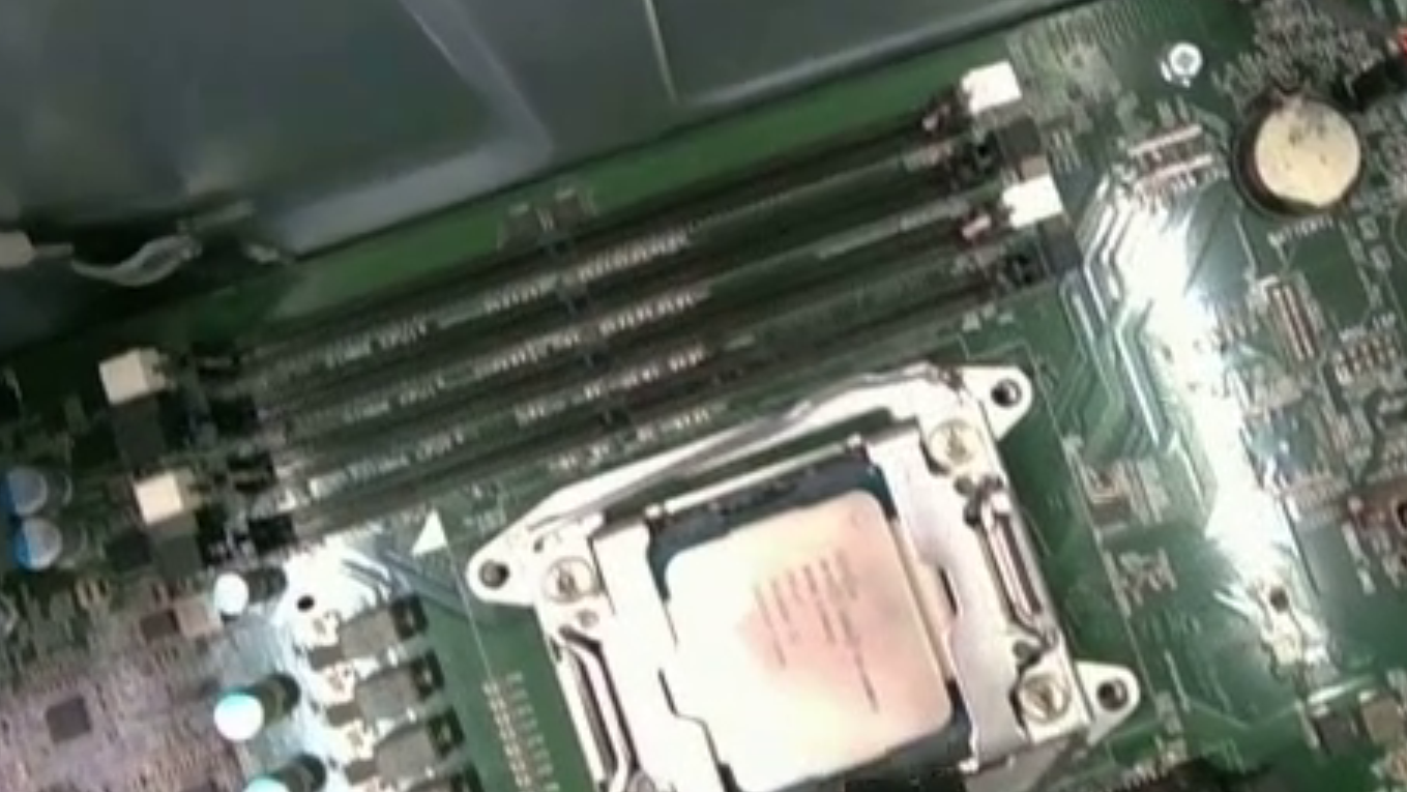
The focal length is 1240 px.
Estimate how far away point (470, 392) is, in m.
0.212
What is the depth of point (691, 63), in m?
0.193
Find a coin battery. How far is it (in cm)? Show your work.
Location: (1296, 150)
Endpoints: (1231, 153), (1365, 153)
Size in the image = 1365 - 1231 = 134 px
Real size ≈ 2.4 cm
Distance from the camera = focal length × real size / size in the image = 1240 × 2.4 / 134 = 22.2 cm
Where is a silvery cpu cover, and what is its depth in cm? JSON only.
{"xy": [1010, 576], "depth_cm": 21.1}
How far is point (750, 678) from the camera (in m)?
0.206
